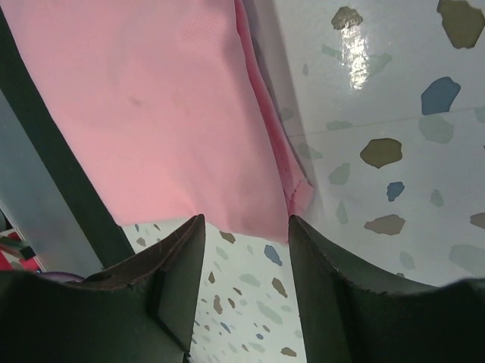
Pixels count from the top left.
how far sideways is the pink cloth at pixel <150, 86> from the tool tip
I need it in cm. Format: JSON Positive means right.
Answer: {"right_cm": -5.6}
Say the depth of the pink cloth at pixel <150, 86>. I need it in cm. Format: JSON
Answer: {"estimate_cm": 17.2}
